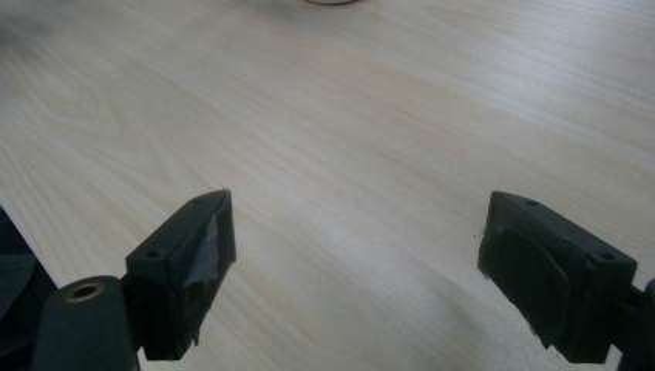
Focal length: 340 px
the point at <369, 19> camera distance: 22 cm
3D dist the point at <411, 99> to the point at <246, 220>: 11 cm
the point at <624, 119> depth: 16 cm
